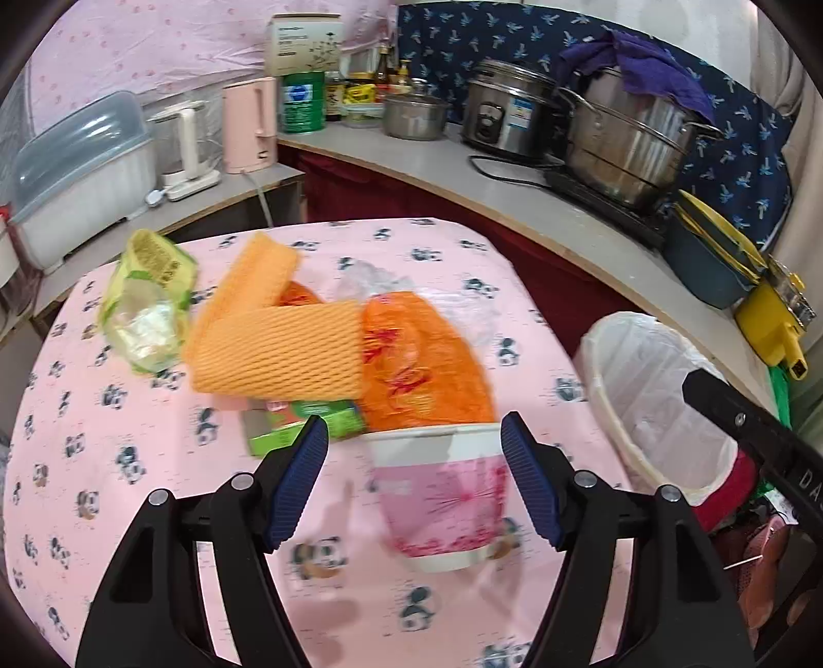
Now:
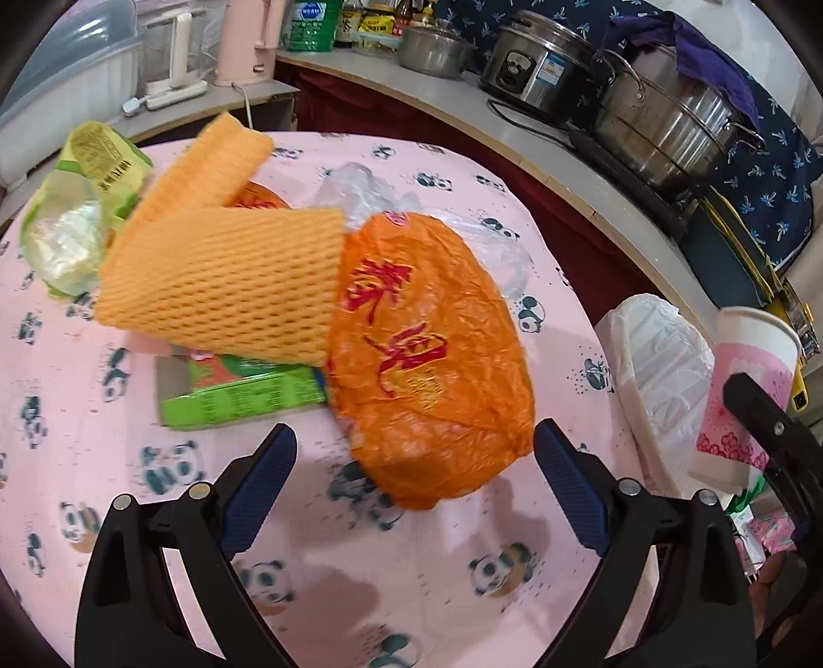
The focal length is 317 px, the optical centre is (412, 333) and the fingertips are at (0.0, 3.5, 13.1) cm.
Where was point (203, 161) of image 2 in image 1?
[250, 270]
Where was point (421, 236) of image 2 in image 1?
[401, 307]
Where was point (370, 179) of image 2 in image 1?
[373, 273]
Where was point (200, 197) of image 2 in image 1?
[254, 299]
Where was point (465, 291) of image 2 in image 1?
[434, 336]
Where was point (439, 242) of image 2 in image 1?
[413, 309]
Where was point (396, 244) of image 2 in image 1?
[387, 316]
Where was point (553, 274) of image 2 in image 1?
[527, 316]
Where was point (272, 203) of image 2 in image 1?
[306, 297]
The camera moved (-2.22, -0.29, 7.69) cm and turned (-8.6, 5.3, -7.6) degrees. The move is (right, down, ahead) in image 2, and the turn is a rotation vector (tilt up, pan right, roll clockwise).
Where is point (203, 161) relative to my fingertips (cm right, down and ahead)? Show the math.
Match in image 1: (250, 270)
Lens distortion: too large to triangulate
Estimated depth: about 14.2 cm
Right of the camera: about -12.9 cm
Down from the camera: about -10.6 cm
Offset = (right, down, depth) - fingertips = (-12.9, -10.6, 14.2) - (0.0, 3.5, 13.1) = (-12.9, -14.1, 1.1) cm
Would closing now pinch that exact spot? no
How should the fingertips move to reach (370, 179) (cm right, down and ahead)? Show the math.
Match in image 1: (373, 273)
Lens distortion: too large to triangulate
Estimated depth: about 17.6 cm
Right of the camera: about -2.6 cm
Down from the camera: about -9.4 cm
Offset = (right, down, depth) - fingertips = (-2.6, -9.4, 17.6) - (0.0, 3.5, 13.1) = (-2.6, -12.9, 4.5) cm
Would closing now pinch that exact spot? no
